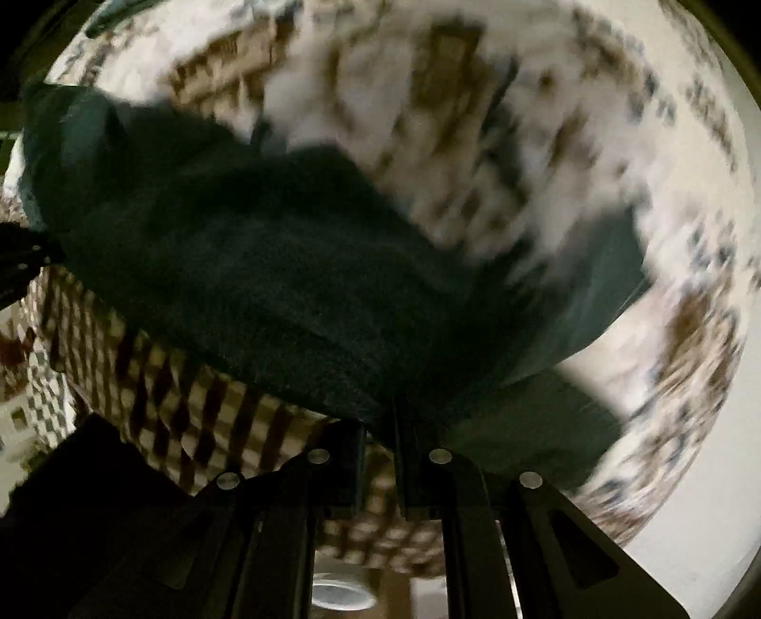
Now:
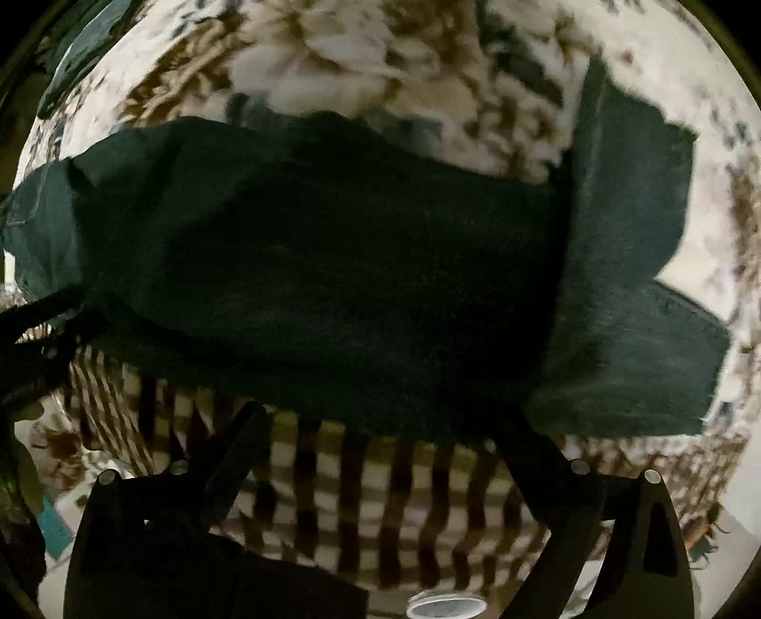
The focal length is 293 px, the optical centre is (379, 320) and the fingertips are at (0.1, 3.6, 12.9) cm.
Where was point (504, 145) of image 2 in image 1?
[458, 229]
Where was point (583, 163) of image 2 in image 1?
[521, 264]
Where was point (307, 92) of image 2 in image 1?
[320, 143]
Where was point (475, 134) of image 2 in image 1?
[438, 213]
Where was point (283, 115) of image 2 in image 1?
[292, 158]
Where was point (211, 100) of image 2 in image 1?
[243, 114]
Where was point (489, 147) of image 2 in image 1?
[445, 227]
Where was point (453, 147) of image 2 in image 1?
[417, 220]
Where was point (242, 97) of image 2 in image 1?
[268, 125]
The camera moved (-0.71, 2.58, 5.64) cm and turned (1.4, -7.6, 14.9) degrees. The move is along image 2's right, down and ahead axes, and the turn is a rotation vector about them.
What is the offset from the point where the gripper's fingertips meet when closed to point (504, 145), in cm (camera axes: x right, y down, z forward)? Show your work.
Same point in image 1: (458, 229)
Lens distortion: too large to triangulate
Estimated depth ≈ 13.9 cm
Right of the camera ≈ 7.4 cm
Down from the camera ≈ -10.3 cm
From the fingertips = (right, down, depth) - fingertips = (7.4, -10.3, 13.9) - (0.1, 3.6, 12.9) = (7.3, -13.9, 1.0) cm
Would the fingertips close on that exact spot? no
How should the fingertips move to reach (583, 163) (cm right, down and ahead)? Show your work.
Same point in image 1: (521, 264)
Lens distortion: too large to triangulate
Estimated depth ≈ 12.5 cm
Right of the camera ≈ 12.3 cm
Down from the camera ≈ -9.5 cm
From the fingertips = (right, down, depth) - fingertips = (12.3, -9.5, 12.5) - (0.1, 3.6, 12.9) = (12.2, -13.1, -0.4) cm
Would the fingertips close on that exact spot? no
